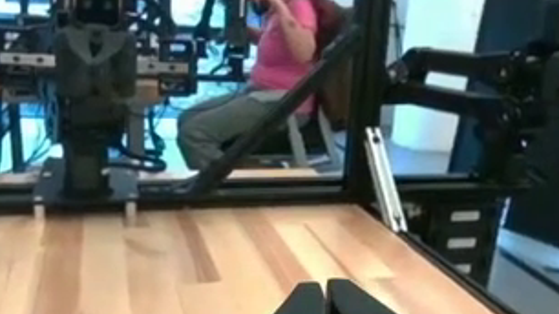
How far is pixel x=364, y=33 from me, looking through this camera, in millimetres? 770
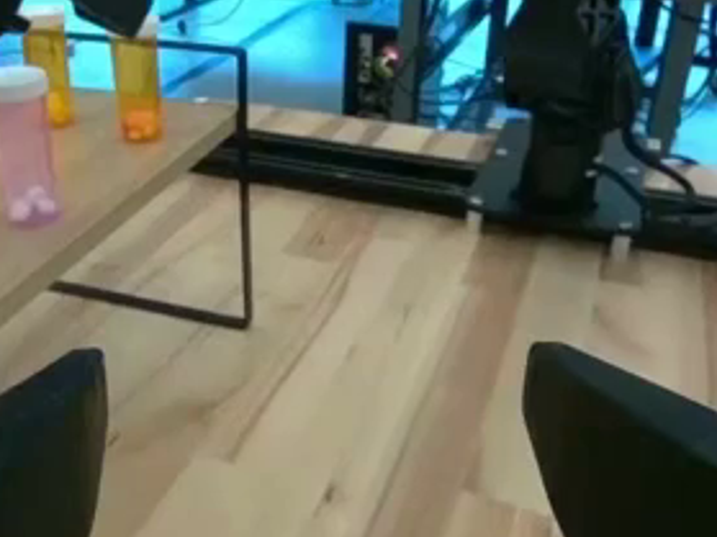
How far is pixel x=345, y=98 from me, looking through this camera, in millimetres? 2625
